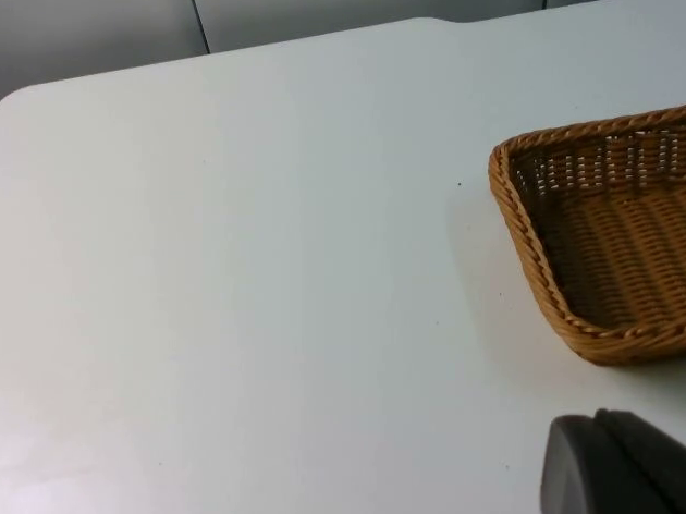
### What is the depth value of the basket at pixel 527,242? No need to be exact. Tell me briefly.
44 centimetres or so.

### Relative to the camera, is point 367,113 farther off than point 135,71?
No.

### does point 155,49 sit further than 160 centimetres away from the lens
No.

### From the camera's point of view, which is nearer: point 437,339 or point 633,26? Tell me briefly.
Should be point 437,339.

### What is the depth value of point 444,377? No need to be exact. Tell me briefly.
Approximately 45 centimetres.

